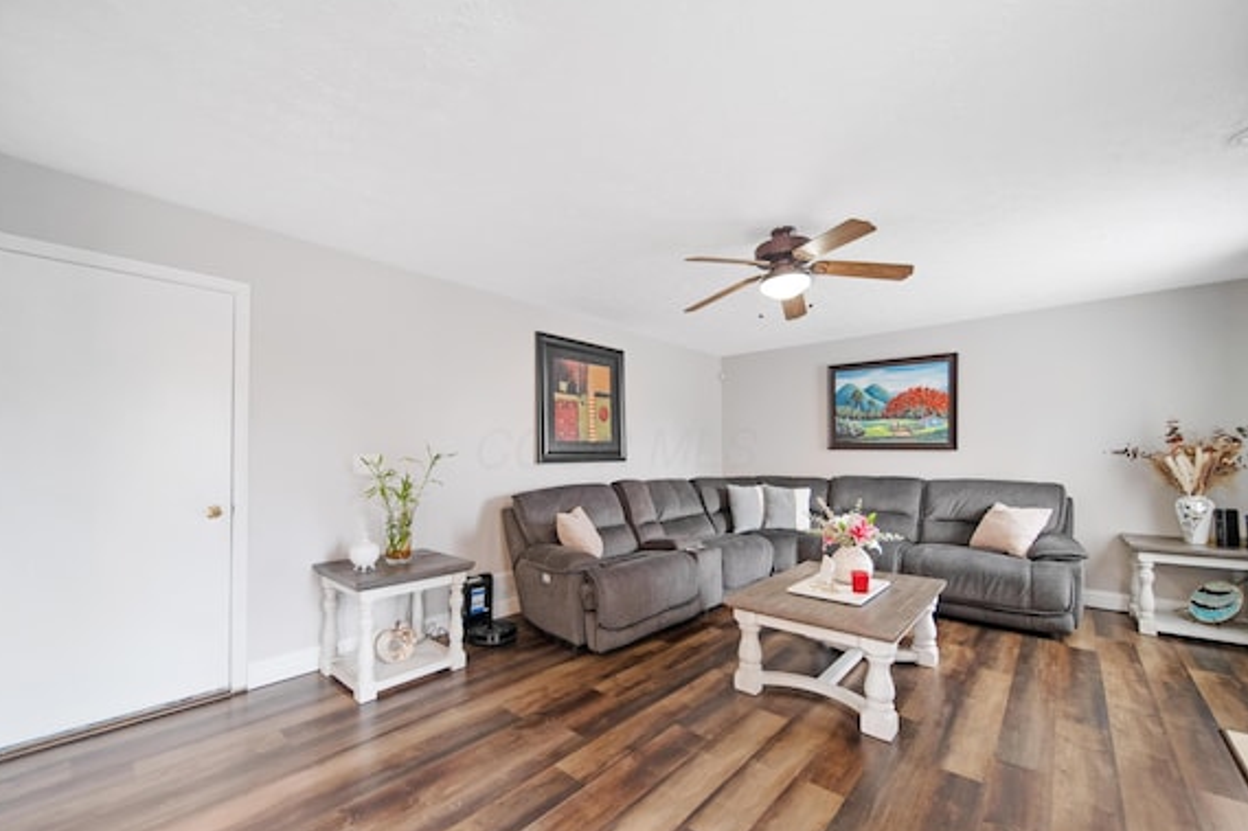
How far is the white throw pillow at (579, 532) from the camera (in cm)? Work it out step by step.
Opposite edges: (579, 506), (579, 552)
Physical span ≈ 31.4 cm
Apparent span = 552 - 506 = 46 px
Focal length ≈ 510 px
Depth = focal length · physical span / apparent span = 510 · 31.4 / 46 = 348.1 cm
